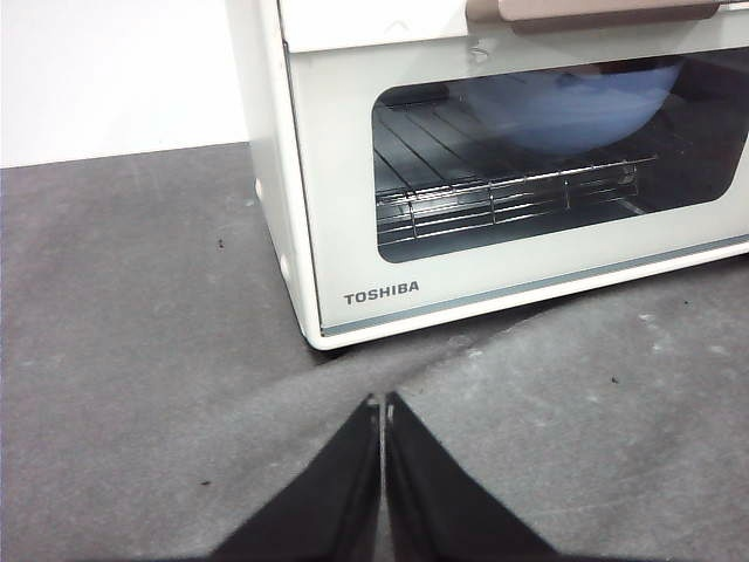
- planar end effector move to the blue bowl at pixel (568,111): 104 mm to the right; 55 mm up
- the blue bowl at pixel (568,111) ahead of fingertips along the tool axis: 214 mm
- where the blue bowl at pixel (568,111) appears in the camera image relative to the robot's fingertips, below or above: above
